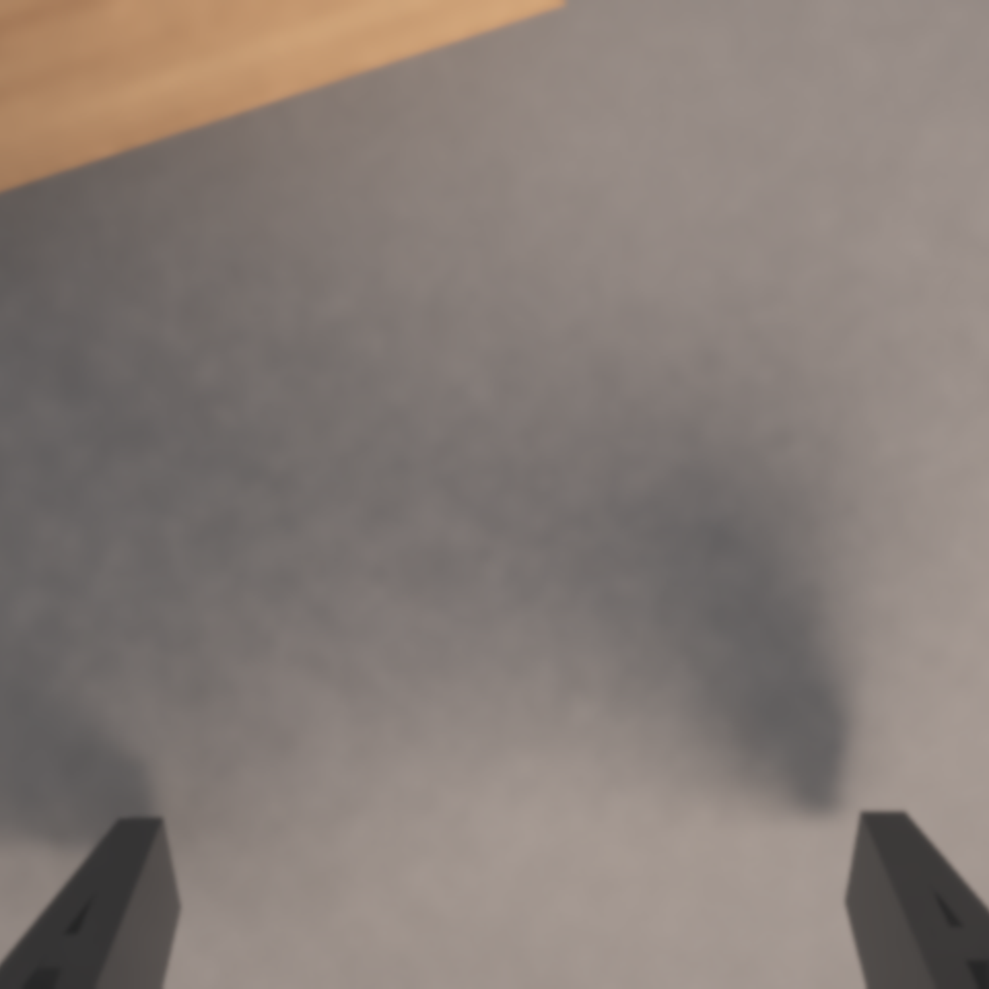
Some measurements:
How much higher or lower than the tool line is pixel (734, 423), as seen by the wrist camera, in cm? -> up by 4.3
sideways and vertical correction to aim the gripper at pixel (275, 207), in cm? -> left by 1.8, then up by 6.2
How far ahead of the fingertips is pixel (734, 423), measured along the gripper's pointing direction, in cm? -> 0.9
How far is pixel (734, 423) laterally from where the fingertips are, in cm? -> right by 1.9
